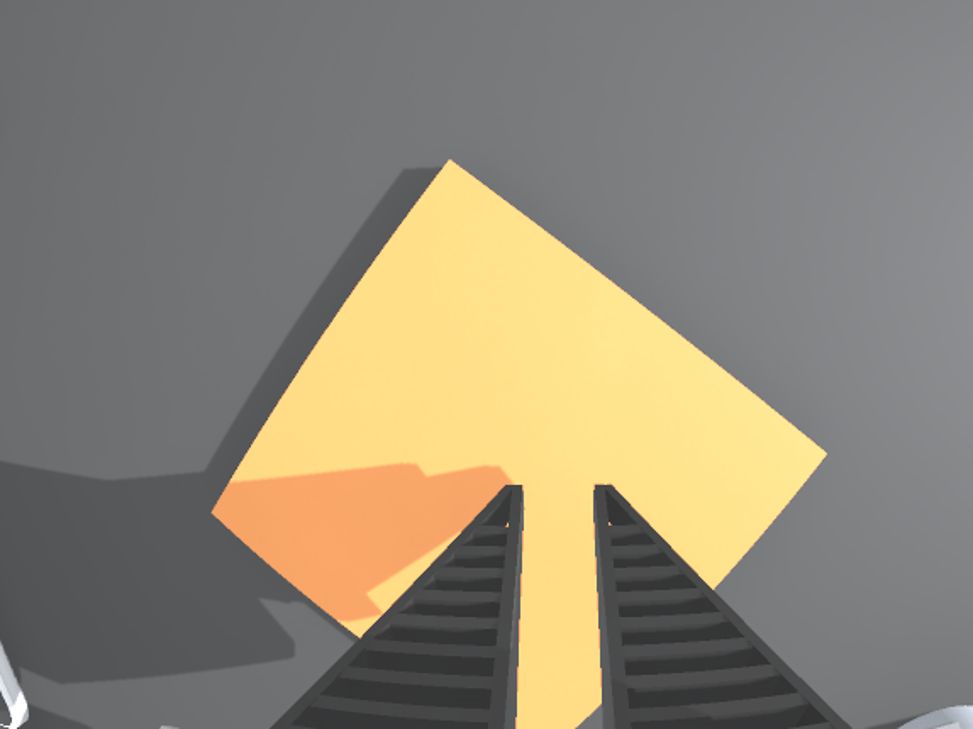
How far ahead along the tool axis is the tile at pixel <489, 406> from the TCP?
1.6 cm.
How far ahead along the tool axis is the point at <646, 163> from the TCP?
3.9 cm.
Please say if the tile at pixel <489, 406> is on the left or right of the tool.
Left.
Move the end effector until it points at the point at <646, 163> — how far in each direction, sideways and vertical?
Right: 1.6 cm, up: 4.2 cm.
